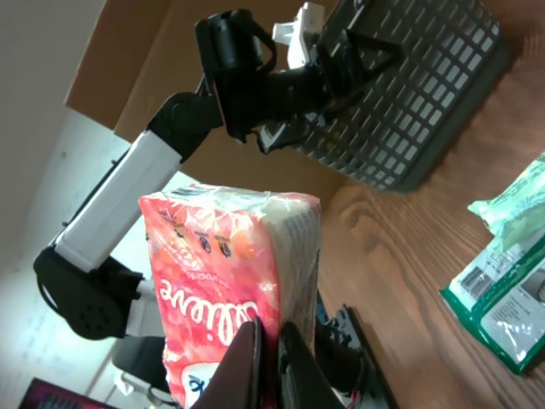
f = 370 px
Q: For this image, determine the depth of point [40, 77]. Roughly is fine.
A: Looks like 254 centimetres.
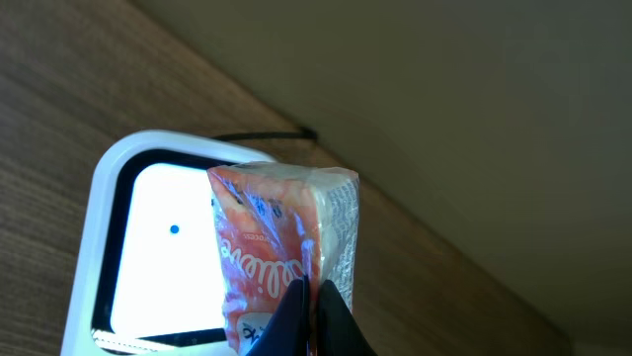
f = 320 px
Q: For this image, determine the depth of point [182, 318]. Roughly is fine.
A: Looks like 14 centimetres.
